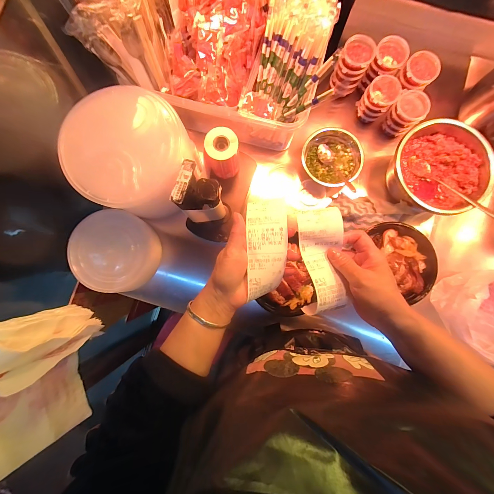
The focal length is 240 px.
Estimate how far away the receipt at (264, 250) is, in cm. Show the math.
Edges: (266, 199), (266, 293)
Actual span ≈ 12.9 cm
Span in the image = 293 - 199 = 94 px
Distance from the camera = focal length × actual span / span in the image = 240 × 12.9 / 94 = 32.9 cm
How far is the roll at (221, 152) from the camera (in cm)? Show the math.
Edges: (221, 126), (221, 178)
Actual span ≈ 10.6 cm
Span in the image = 178 - 126 = 52 px
Distance from the camera = focal length × actual span / span in the image = 240 × 10.6 / 52 = 48.9 cm
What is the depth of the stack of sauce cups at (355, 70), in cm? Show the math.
Edges: (366, 35), (335, 97)
Actual span ≈ 15.3 cm
Span in the image = √((366 - 335)² + (97 - 35)²) = 69 px
Distance from the camera = focal length × actual span / span in the image = 240 × 15.3 / 69 = 53.2 cm
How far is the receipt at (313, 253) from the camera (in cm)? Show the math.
Edges: (319, 209), (325, 310)
Actual span ≈ 12.8 cm
Span in the image = √((325 - 319)² + (310 - 209)²) = 101 px
Distance from the camera = focal length × actual span / span in the image = 240 × 12.8 / 101 = 30.4 cm
